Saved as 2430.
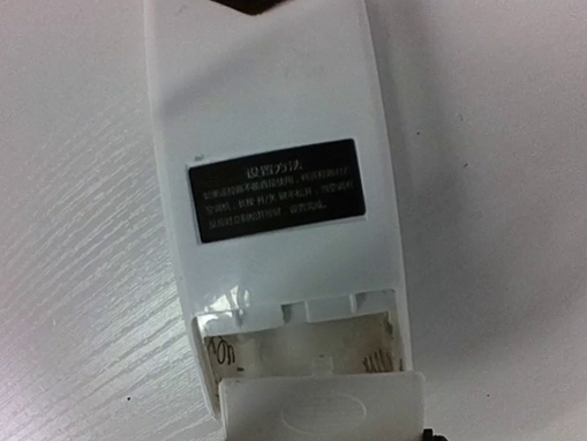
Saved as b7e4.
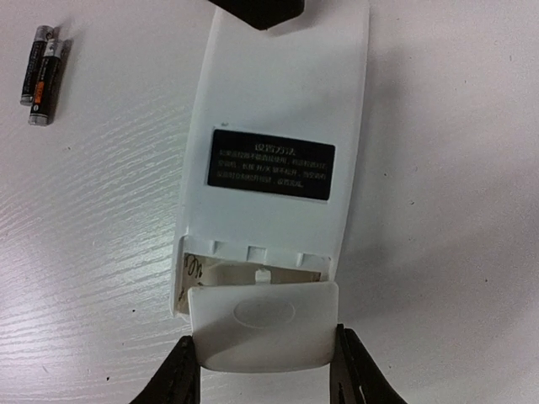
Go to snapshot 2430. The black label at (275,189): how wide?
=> Best guess: 0.017 m.
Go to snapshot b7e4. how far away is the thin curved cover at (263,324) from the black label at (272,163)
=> My estimate is 0.051 m.
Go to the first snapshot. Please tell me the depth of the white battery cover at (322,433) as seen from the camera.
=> That's 0.080 m.
